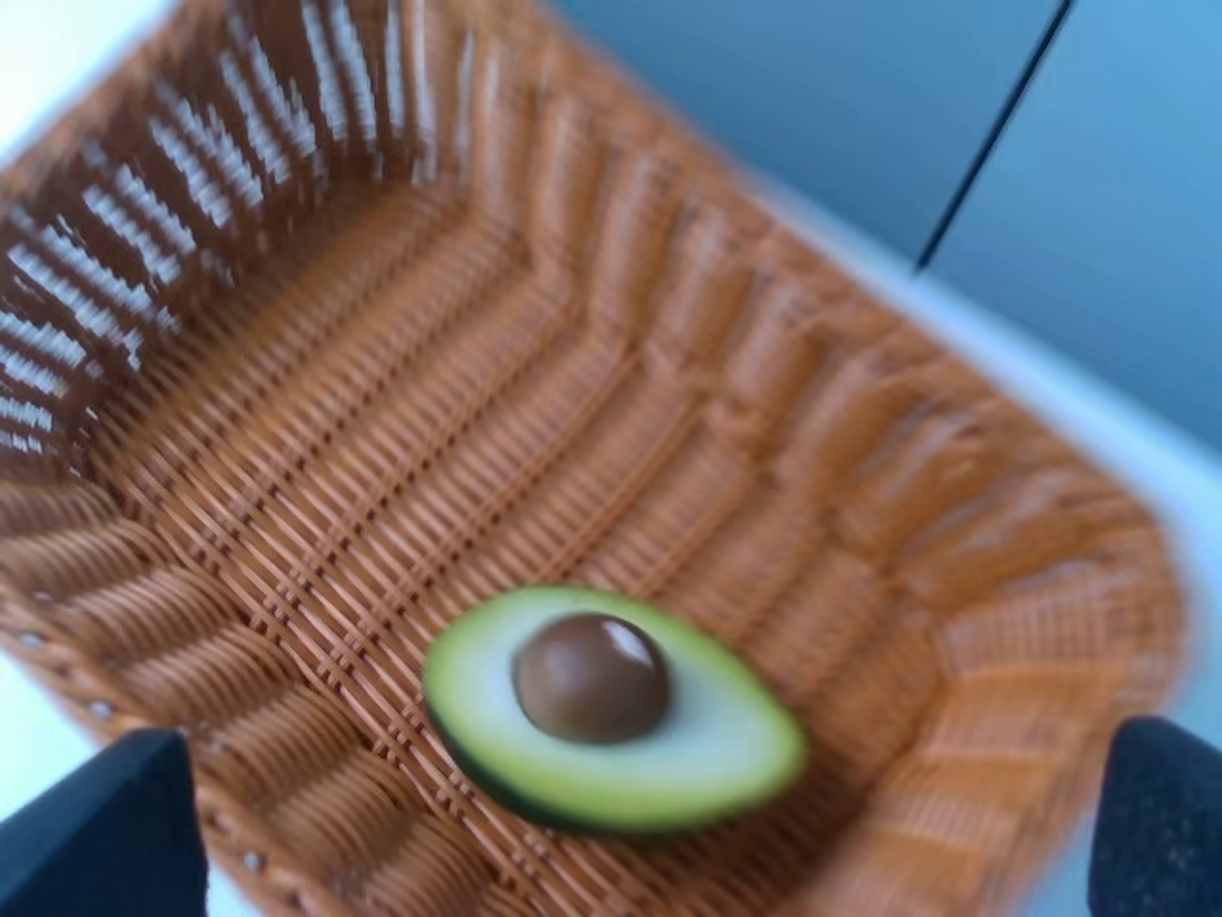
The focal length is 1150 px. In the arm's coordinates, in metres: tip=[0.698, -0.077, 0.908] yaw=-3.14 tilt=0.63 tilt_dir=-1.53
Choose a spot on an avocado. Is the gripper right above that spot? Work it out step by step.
Avocado: at (592, 711)
Where the gripper would land: (643, 750)
Gap right in the image ~ -0.011 m
Gap up in the image ~ 0.008 m
Image right, in the arm's axes = (cos(yaw), sin(yaw)) = (cos(-3.14), sin(-3.14)) = (-1.000, -0.002)
Image up, in the arm's axes = (-sin(yaw), cos(yaw)) = (0.002, -1.000)
Move = gap right * image right + gap up * image up = -0.011 * (-1.000, -0.002) + 0.008 * (0.002, -1.000) = (0.011, -0.008) m
Goal = tip + move = (0.698, -0.077) + (0.011, -0.008) = (0.709, -0.085) m
Length of the move = sqrt(0.011**2 + (-0.008)**2) = 0.014 m
Lined up (within 0.02 m)? 0.014 < 0.02, so yes
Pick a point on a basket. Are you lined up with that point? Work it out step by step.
Basket: at (396, 325)
Where the gripper would land: (643, 750)
Gap right in the image ~ -0.072 m
Gap up in the image ~ 0.123 m
Image right, in the arm's axes = (cos(yaw), sin(yaw)) = (cos(-3.14), sin(-3.14)) = (-1.000, -0.002)
Image up, in the arm's axes = (-sin(yaw), cos(yaw)) = (0.002, -1.000)
Move = gap right * image right + gap up * image up = -0.072 * (-1.000, -0.002) + 0.123 * (0.002, -1.000) = (0.072, -0.123) m
Goal = tip + move = (0.698, -0.077) + (0.072, -0.123) = (0.770, -0.200) m
Length of the move = sqrt(0.072**2 + (-0.123)**2) = 0.143 m
Lined up (within 0.02 m)? 0.143 >= 0.02, so no
